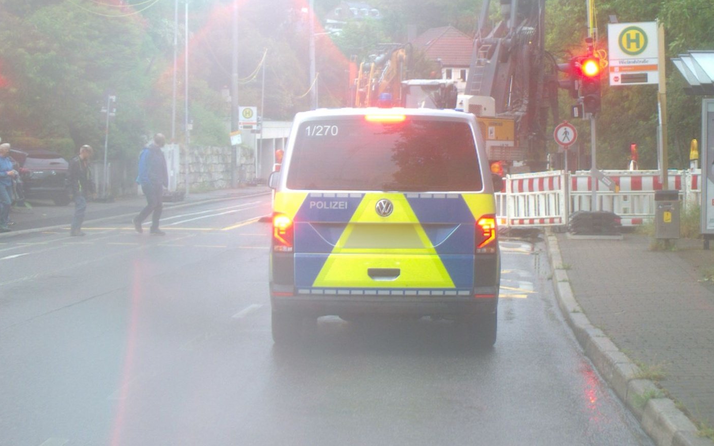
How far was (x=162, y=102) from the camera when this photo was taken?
203ft

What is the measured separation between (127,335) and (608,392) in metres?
4.76

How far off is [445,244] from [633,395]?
2.53 m

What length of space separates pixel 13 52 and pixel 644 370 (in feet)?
86.2

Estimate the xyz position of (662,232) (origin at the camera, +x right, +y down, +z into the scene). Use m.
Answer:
(5.21, 0.16, 29.91)

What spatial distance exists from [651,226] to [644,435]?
21.1 m

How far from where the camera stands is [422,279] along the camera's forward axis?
13529 millimetres

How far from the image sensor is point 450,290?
13563mm

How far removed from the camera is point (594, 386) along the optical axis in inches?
466

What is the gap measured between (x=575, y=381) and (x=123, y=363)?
323cm

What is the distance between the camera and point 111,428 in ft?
31.9

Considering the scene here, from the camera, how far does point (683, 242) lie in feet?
84.4

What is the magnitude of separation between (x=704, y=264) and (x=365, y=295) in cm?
982

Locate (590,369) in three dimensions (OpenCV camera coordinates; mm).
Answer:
(1717, 1071, 12887)

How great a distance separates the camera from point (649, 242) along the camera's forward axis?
27473 mm

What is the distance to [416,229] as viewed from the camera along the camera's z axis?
52.0 ft

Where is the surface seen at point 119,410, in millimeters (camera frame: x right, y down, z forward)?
(-1398, 1094, 10274)

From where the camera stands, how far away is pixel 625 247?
25943 millimetres
